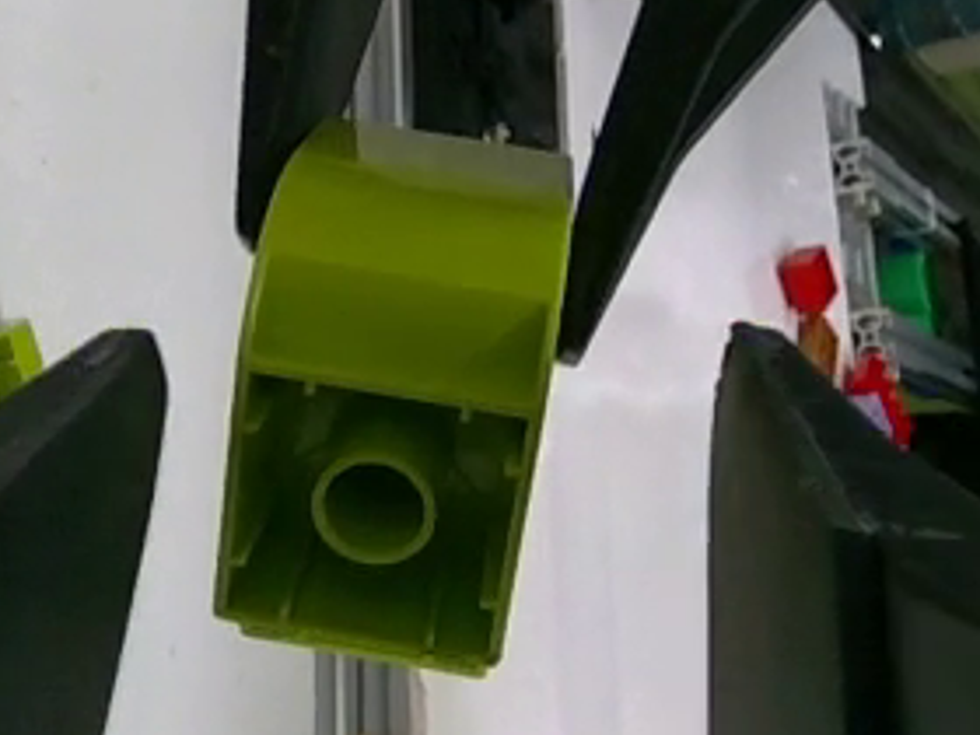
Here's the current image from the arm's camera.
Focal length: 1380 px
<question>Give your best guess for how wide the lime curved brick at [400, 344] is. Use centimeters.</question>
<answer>3.1 centimeters</answer>
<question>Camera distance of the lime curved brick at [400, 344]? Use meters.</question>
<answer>0.141 meters</answer>
